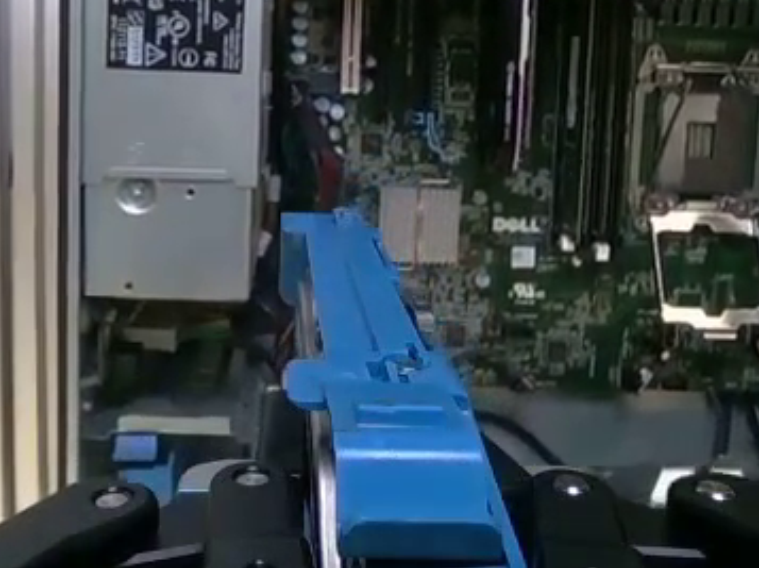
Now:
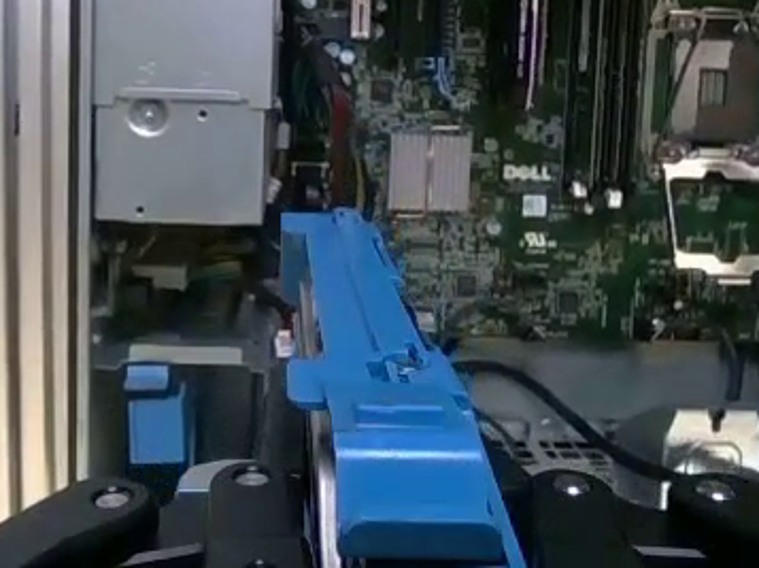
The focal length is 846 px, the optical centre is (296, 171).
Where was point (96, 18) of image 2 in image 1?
[85, 97]
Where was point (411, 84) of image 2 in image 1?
[401, 137]
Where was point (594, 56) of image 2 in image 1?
[582, 111]
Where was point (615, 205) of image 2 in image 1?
[602, 258]
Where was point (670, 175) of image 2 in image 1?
[658, 227]
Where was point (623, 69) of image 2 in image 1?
[612, 122]
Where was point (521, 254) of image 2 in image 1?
[510, 304]
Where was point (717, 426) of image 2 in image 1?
hidden
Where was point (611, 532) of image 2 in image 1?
on the gripper
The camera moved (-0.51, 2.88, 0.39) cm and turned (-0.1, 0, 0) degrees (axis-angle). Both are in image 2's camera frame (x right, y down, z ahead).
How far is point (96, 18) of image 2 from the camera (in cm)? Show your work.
In image 1: (85, 97)
Lens distortion: small
Corrected for the turn = (85, 97) rotated by (0.1, 0, 0) degrees = (85, 96)
Parallax in y = 96 - 18 = 78 px
Pixels from centre = 96 - 171 = -75 px
Depth = (focal length * move down - pixels from centre * move ahead) / parallax = (846 * 2.88 - (-75) * 0.39) / 78 = (2436.48 - (-29.25)) / 78 = 2465.73 / 78 = 31.6 cm
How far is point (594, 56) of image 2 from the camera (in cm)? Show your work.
In image 1: (582, 111)
Lens distortion: small
Corrected for the turn = (582, 111) rotated by (0.1, 0, 0) degrees = (582, 110)
Parallax in y = 110 - 56 = 54 px
Pixels from centre = 110 - 171 = -61 px
Depth = (focal length * move down - pixels from centre * move ahead) / parallax = (846 * 2.88 - (-61) * 0.39) / 54 = (2436.48 - (-23.79)) / 54 = 2460.27 / 54 = 45.6 cm
